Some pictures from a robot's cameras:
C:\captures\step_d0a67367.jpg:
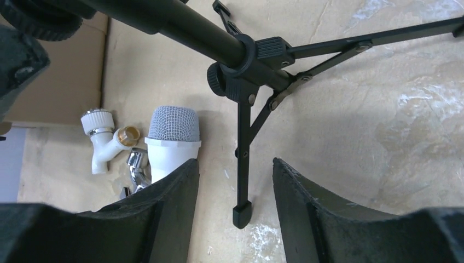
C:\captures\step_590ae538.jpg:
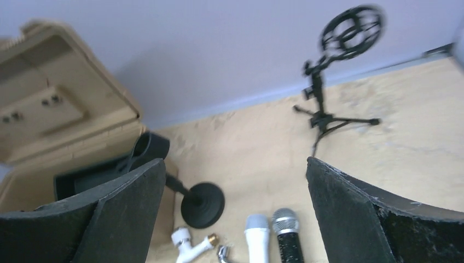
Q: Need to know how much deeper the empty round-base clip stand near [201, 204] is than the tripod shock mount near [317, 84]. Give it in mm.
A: That's about 122 mm.
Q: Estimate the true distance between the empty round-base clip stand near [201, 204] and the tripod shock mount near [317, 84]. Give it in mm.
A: About 354 mm apart.
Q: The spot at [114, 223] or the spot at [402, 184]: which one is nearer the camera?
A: Should be the spot at [114, 223].
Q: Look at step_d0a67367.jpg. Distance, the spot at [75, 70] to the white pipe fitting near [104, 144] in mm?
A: Roughly 116 mm.
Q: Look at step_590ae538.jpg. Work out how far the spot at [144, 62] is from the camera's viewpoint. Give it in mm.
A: It's about 603 mm away.
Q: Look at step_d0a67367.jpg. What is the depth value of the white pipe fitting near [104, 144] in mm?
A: Close to 311 mm.
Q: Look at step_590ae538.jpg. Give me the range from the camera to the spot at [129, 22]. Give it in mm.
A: Maybe 520 mm.
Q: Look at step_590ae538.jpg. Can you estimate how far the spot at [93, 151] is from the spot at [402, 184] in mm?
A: I'd say 669 mm.
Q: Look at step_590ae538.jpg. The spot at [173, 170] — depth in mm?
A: Approximately 622 mm.
